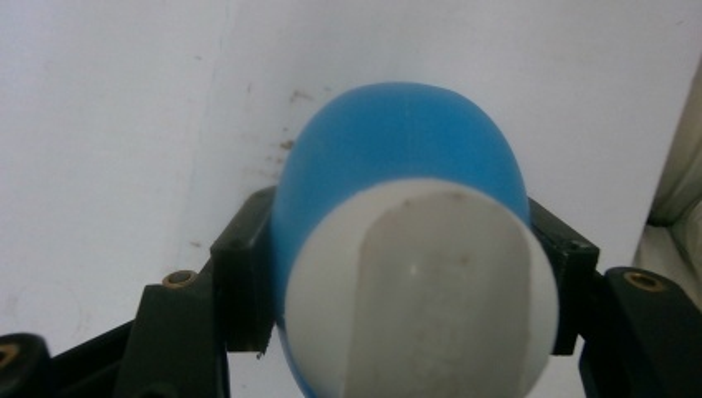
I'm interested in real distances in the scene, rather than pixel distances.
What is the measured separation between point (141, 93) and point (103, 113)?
0.030 meters

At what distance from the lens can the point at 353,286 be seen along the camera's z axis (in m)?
0.063

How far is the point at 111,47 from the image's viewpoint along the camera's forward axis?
0.237 meters

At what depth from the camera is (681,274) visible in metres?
0.372

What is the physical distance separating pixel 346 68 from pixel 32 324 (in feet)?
0.943

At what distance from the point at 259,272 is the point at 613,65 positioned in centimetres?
26.0

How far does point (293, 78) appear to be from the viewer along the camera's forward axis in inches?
9.24

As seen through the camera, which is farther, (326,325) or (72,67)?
(72,67)

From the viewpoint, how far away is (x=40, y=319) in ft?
0.842

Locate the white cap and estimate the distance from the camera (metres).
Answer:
[419, 291], 0.063 metres

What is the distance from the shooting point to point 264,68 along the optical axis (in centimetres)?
23.5

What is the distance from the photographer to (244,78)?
0.774ft

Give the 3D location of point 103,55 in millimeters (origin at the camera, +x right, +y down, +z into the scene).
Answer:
(-166, -96, 238)

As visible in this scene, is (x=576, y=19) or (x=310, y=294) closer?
(x=310, y=294)

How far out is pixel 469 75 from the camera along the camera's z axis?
23.1cm

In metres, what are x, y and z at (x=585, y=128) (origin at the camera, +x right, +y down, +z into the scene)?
(0.152, -0.046, 0.232)

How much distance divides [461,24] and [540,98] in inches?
2.76

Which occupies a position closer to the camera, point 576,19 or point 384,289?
point 384,289
